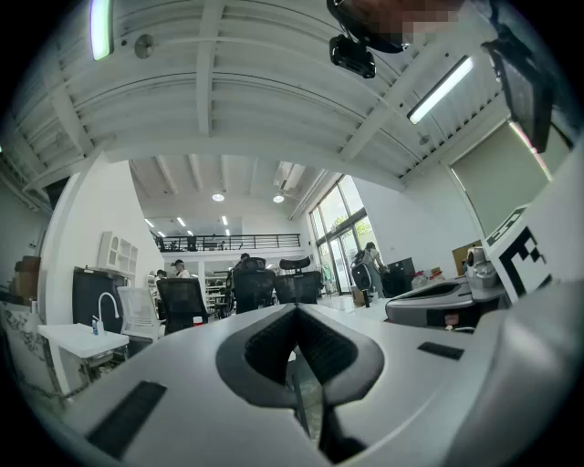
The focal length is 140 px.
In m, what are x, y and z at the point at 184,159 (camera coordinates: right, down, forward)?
(-4.151, -2.891, 4.057)

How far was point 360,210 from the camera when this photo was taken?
4047mm

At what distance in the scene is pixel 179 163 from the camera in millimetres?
4163

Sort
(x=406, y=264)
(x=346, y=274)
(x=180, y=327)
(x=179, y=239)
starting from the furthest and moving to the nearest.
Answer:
(x=179, y=239)
(x=346, y=274)
(x=406, y=264)
(x=180, y=327)

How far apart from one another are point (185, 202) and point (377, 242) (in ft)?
25.58

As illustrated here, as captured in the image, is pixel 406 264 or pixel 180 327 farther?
pixel 406 264

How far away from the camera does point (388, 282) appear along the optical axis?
2.39 metres

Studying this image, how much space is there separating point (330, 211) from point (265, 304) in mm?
4857

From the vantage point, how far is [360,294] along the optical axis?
10.576ft

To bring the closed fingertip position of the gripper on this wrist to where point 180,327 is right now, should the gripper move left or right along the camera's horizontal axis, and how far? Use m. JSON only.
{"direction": "left", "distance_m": 1.088}

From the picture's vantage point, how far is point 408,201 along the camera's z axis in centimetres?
255.2

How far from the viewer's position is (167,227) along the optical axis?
5.19 metres

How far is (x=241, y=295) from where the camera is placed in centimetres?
122.9

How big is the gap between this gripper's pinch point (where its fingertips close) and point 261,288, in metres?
1.45

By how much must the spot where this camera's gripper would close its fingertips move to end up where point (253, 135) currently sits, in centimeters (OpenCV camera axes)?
(-49.1, -124.4, 129.5)

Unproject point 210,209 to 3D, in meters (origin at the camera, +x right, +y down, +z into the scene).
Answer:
(-3.903, -1.192, 5.836)

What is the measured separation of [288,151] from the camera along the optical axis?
61.81 inches

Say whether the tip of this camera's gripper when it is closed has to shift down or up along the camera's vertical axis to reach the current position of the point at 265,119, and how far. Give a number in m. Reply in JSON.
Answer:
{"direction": "up", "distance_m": 1.407}

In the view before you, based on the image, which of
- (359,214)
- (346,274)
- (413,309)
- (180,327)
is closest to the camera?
(413,309)

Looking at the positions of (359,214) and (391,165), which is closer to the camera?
(391,165)

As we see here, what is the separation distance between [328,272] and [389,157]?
4575 mm

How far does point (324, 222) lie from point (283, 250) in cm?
222.8

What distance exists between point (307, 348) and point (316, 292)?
1484 mm

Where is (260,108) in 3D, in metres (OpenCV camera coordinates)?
(-0.367, -1.408, 1.186)

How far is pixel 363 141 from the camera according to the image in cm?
152.2

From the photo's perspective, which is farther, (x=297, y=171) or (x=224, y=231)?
(x=224, y=231)

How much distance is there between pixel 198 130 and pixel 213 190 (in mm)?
5583
